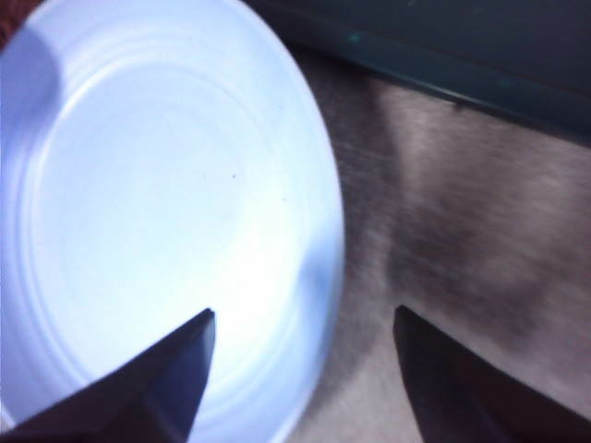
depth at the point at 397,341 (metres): 0.114
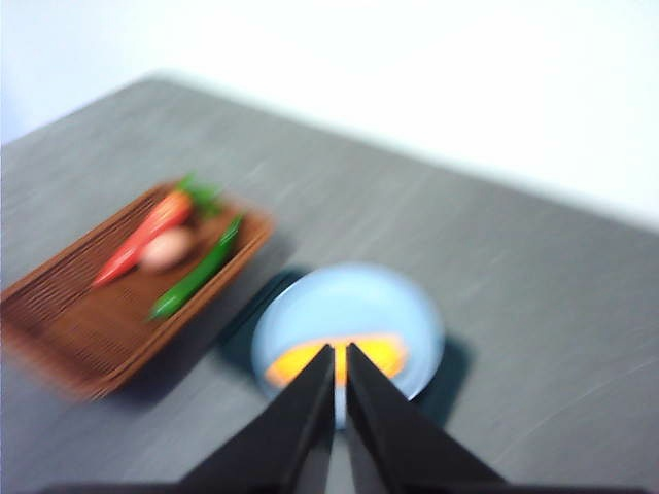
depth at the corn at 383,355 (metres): 0.469
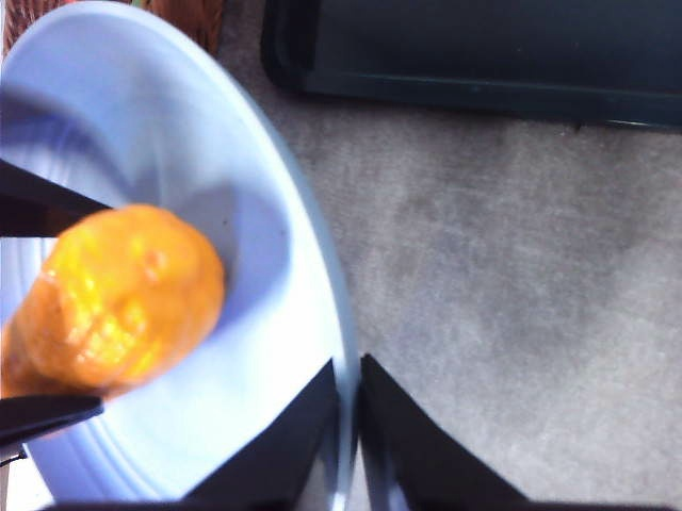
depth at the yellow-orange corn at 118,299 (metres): 0.116
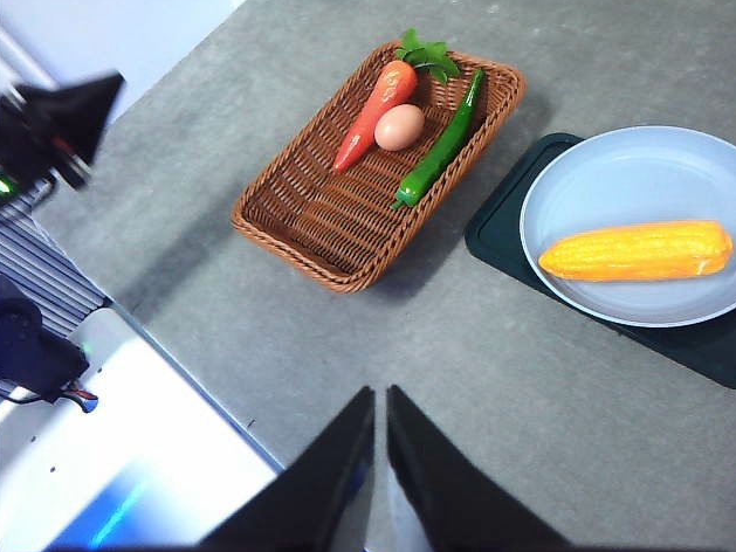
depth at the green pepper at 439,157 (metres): 0.519
